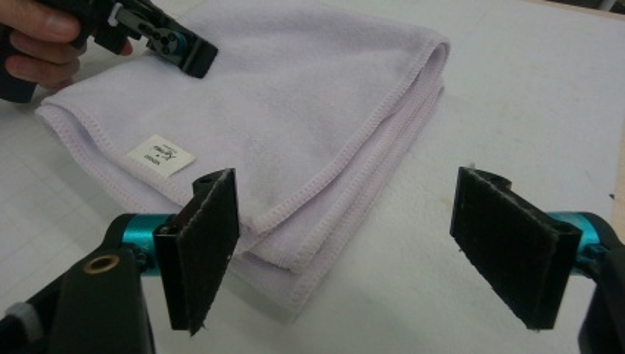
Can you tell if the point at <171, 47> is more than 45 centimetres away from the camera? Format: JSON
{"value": false}

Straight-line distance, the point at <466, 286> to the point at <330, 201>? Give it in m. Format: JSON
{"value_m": 0.072}

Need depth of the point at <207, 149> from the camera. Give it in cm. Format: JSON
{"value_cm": 19.0}

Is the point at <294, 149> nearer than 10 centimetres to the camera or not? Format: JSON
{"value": false}

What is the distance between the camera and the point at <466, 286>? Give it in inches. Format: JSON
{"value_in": 5.6}

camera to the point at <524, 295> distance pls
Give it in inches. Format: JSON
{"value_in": 2.8}

